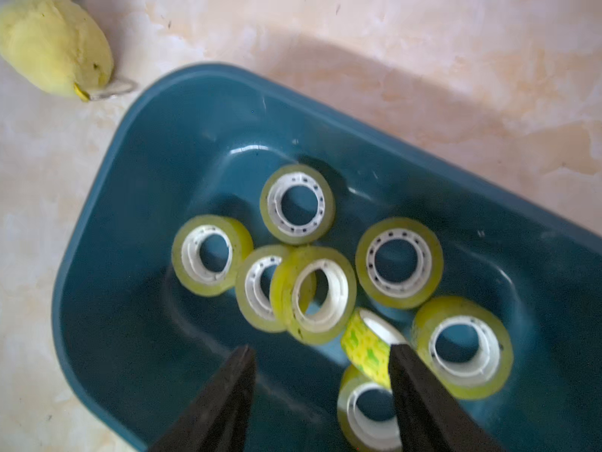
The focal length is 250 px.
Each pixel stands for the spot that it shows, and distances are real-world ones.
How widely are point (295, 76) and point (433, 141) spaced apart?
103mm

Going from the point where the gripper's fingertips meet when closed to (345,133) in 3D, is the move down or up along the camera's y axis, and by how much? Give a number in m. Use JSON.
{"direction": "up", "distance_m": 0.087}

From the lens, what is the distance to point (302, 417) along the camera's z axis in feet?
0.536

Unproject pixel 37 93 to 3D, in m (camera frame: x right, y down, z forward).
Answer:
(-0.222, -0.104, 0.227)

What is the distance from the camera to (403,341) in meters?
0.133

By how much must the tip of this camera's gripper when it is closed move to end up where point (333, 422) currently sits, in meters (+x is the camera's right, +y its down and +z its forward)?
(0.015, 0.070, 0.070)

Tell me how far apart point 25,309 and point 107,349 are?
15.1cm

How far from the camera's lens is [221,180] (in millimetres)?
183

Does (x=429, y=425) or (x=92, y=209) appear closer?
(x=429, y=425)

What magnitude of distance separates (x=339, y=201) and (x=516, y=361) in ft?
0.453

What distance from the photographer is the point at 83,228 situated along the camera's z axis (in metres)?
0.130

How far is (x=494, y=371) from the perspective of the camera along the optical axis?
0.133 meters

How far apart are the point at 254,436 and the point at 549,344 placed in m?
0.169

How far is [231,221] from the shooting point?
169 millimetres

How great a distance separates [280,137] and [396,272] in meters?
0.108

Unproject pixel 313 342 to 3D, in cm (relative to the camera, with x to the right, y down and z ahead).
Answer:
(0.8, 5.9, 13.9)

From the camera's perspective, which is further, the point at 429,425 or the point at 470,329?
the point at 470,329

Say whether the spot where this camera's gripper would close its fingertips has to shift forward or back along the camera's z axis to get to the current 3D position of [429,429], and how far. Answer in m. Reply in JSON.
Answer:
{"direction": "back", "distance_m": 0.032}

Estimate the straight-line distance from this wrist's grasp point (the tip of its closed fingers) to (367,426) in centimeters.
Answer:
8.7

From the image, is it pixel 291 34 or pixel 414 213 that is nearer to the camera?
pixel 414 213

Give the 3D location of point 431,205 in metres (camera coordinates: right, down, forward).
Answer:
(0.071, -0.010, 0.132)

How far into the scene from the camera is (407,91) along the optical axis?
0.531 ft

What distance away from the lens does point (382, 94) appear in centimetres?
16.5

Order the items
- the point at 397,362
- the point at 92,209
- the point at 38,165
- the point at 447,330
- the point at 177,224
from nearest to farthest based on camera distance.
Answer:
the point at 397,362
the point at 92,209
the point at 447,330
the point at 177,224
the point at 38,165

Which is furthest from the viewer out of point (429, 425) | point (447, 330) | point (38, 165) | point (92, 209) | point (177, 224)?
point (38, 165)

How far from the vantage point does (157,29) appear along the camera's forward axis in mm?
203

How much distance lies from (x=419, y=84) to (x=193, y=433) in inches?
7.66
